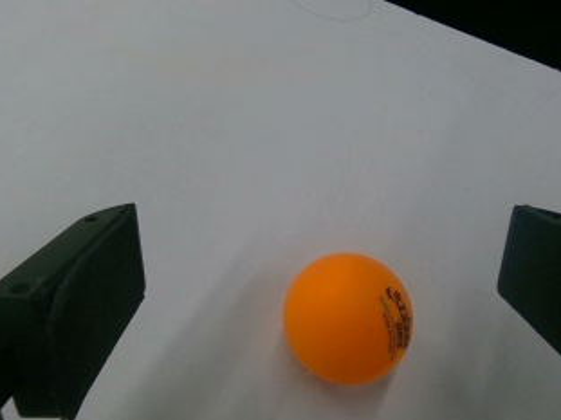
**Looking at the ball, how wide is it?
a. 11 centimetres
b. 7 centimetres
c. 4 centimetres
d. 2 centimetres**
c. 4 centimetres

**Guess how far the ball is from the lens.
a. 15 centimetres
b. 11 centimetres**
b. 11 centimetres

